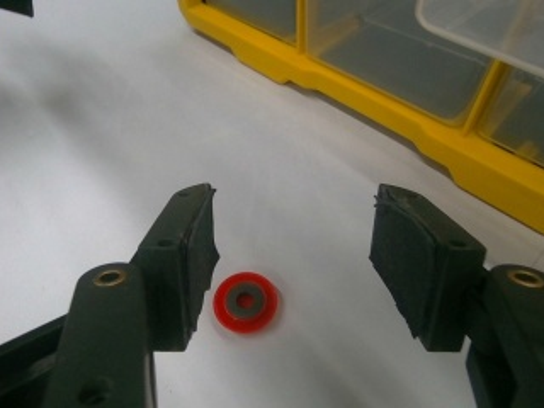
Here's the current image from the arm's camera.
* **distance camera to the spot at pixel (x=50, y=281):** 7.3 in.
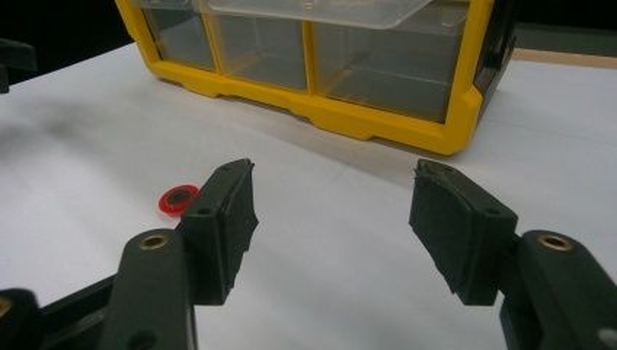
* **distance camera to the spot at pixel (x=463, y=56):** 7.4 in.
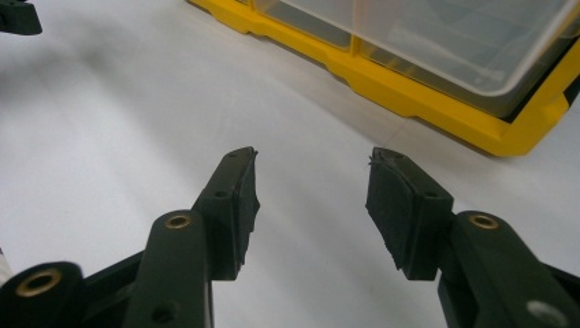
* **distance camera to the spot at pixel (x=229, y=78):** 11.0 in.
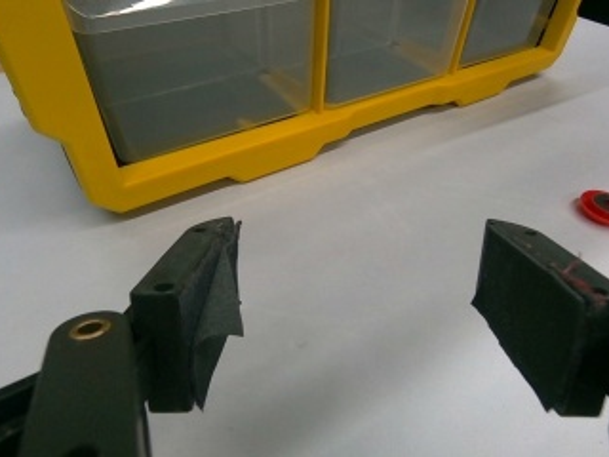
* **distance camera to the spot at pixel (x=465, y=103):** 12.6 in.
